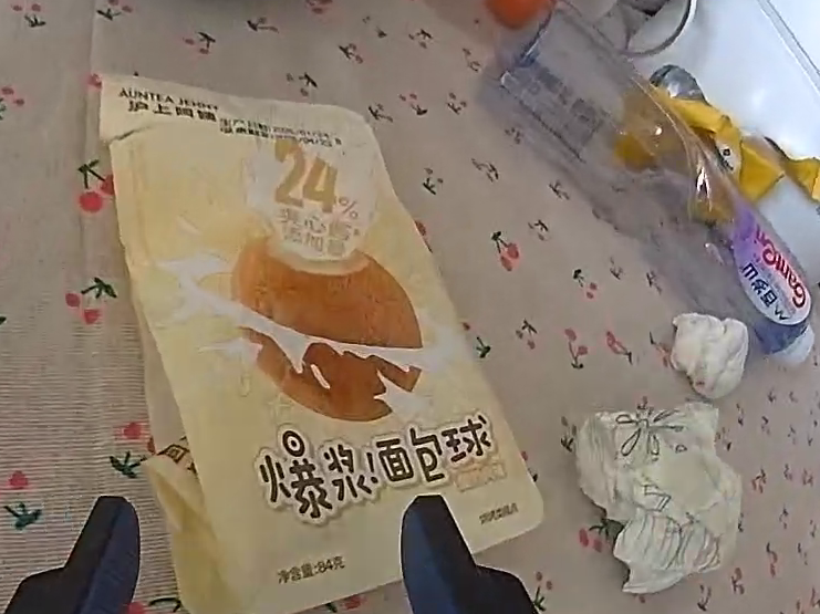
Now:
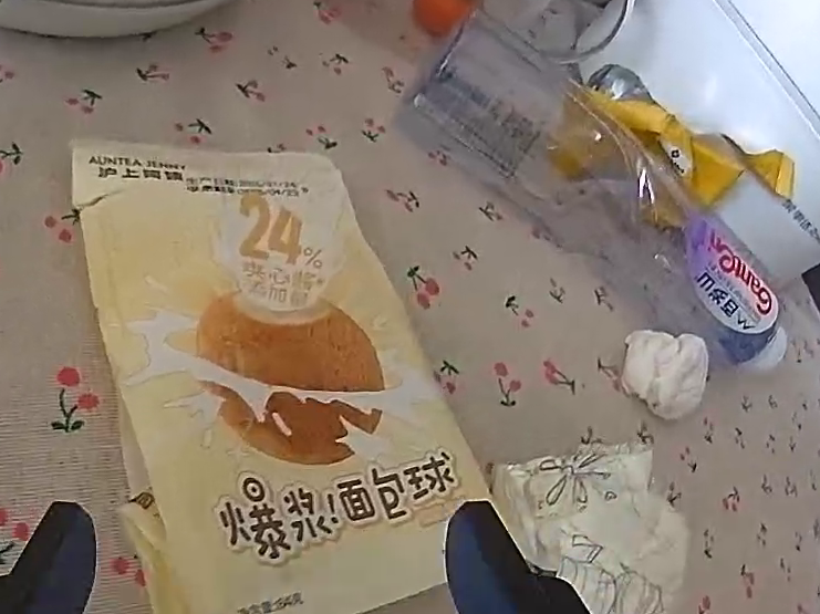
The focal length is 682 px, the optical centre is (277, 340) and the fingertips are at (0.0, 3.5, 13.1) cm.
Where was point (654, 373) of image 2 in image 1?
[702, 351]
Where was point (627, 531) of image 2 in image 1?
[694, 482]
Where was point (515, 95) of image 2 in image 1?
[581, 84]
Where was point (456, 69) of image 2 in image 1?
[539, 54]
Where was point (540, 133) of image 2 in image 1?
[604, 122]
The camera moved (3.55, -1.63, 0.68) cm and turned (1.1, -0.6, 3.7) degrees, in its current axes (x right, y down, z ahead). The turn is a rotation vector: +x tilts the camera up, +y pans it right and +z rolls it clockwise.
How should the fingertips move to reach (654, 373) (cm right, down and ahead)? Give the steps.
Same point in image 1: (702, 351)
Lens distortion: too large to triangulate
Depth by eye ≈ 25.6 cm
Right of the camera ≈ 15.9 cm
Down from the camera ≈ 1.4 cm
From the fingertips = (right, down, depth) − fingertips = (15.9, 1.4, 25.6) − (0.0, 3.5, 13.1) = (15.9, -2.1, 12.5) cm
Between the fingers? no
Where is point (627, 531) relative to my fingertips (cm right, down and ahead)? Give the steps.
Same point in image 1: (694, 482)
Lens distortion: too large to triangulate
Depth by eye ≈ 18.0 cm
Right of the camera ≈ 10.5 cm
Down from the camera ≈ 5.7 cm
From the fingertips = (right, down, depth) − fingertips = (10.5, 5.7, 18.0) − (0.0, 3.5, 13.1) = (10.5, 2.2, 4.9) cm
Between the fingers? no
